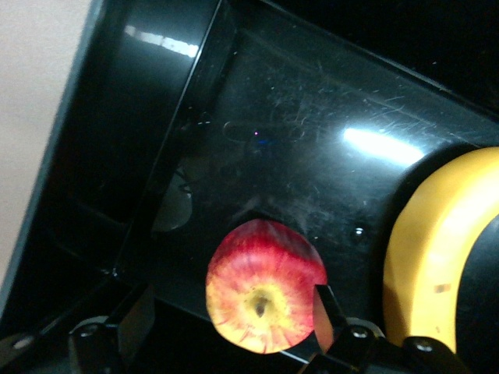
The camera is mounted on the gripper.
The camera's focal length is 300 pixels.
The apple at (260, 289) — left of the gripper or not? no
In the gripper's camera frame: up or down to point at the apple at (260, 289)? up
